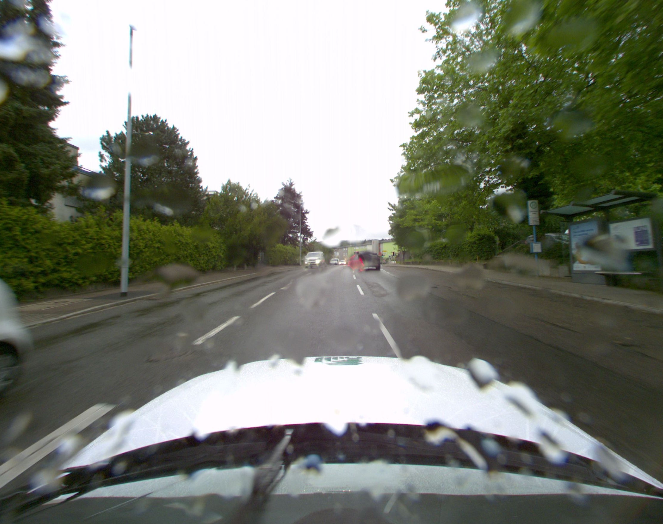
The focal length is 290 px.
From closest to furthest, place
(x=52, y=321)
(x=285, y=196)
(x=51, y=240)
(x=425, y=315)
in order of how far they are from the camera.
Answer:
1. (x=52, y=321)
2. (x=425, y=315)
3. (x=51, y=240)
4. (x=285, y=196)

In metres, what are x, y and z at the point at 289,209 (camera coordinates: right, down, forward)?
(-7.79, -9.49, 52.89)

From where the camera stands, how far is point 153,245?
15.1 meters

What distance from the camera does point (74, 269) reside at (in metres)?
10.8

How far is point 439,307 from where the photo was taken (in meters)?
7.73

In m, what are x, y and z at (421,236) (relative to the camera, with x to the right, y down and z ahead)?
(12.00, -3.44, 38.37)

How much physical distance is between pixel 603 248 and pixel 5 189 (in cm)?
2059

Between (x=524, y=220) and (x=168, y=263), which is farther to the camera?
(x=168, y=263)

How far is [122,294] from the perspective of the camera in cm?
1061

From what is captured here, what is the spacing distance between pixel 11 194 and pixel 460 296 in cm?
1540

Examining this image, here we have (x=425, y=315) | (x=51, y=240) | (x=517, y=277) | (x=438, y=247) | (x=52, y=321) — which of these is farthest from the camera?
(x=438, y=247)

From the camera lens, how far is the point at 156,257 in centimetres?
1583

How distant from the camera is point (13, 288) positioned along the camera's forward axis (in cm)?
338

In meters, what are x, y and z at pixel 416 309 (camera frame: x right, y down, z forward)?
(2.20, 1.21, 7.55)

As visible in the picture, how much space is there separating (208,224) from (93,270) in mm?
11846

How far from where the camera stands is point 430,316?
678 cm

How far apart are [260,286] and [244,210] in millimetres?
13179

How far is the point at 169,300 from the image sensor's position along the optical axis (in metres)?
9.85

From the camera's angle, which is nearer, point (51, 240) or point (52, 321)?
point (52, 321)

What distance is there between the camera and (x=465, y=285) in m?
12.5

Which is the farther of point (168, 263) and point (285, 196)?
point (285, 196)

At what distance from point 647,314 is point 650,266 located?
3.66 metres

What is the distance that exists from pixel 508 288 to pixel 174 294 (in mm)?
13038
